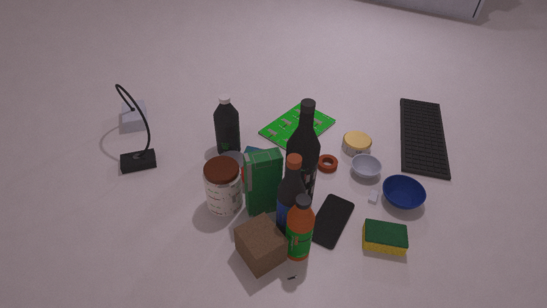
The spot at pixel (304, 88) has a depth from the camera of 1267 millimeters.
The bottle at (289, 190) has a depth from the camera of 705 millimeters.
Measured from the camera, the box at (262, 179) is 767 millimeters away.
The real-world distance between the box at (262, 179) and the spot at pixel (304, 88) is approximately 599 millimeters.
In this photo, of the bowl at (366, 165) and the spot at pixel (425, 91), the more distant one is the spot at pixel (425, 91).
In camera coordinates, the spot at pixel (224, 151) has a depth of 982 millimeters.
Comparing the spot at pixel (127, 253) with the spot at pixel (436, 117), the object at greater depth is the spot at pixel (436, 117).
